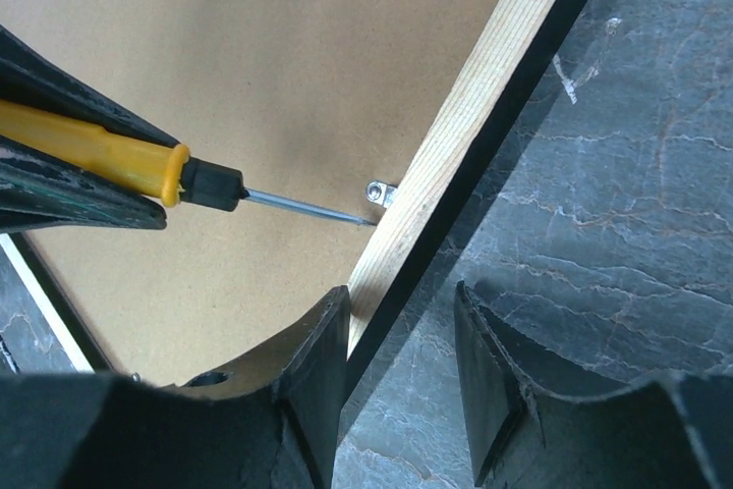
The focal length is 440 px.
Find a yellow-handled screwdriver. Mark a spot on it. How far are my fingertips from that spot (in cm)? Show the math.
Where the fingertips would meet: pixel (402, 295), depth ~ 15.0 cm
Yellow-handled screwdriver: pixel (156, 170), depth ~ 12.2 cm
Forward = object depth - fingertip depth = 12.2 - 15.0 = -2.8 cm
Right of the fingertips ~ -6.9 cm
Down from the fingertips ~ -3.8 cm
Distance = sqrt(forward**2 + right**2 + down**2) = sqrt((-2.8)**2 + (-6.9)**2 + (-3.8)**2) = 8.4 cm
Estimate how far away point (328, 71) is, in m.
0.166
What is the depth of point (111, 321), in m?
0.260
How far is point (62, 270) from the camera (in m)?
0.290
